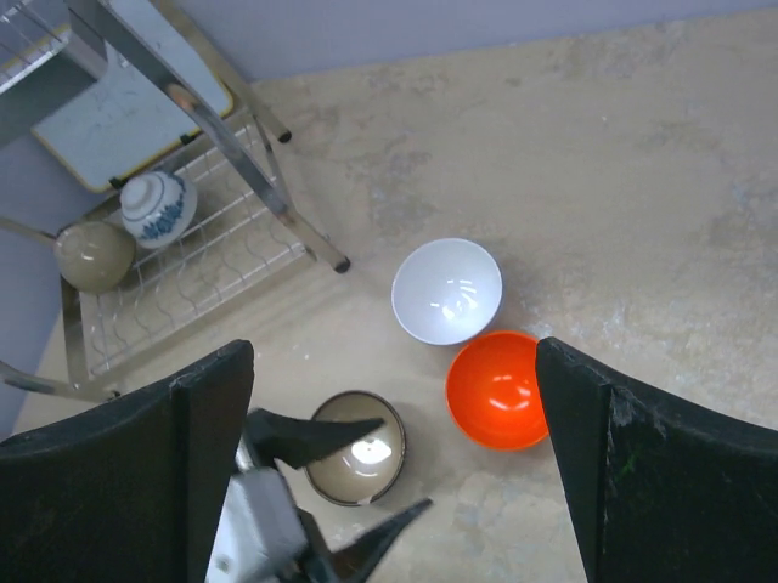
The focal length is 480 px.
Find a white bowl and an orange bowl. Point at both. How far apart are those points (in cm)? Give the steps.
White bowl: pixel (446, 288), depth ≈ 53.6 cm
Orange bowl: pixel (492, 395), depth ≈ 48.5 cm
Difference across the image ≈ 11.7 cm
Depth difference = 53.6 − 48.5 = 5.1 cm
Distance = √(difference across the image² + depth difference²) = √(11.7² + 5.1²) = 12.8 cm
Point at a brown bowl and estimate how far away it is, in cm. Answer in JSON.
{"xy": [358, 474], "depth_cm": 52.1}
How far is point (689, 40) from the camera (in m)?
0.57
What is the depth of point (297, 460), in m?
0.33
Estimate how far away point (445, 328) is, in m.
0.52
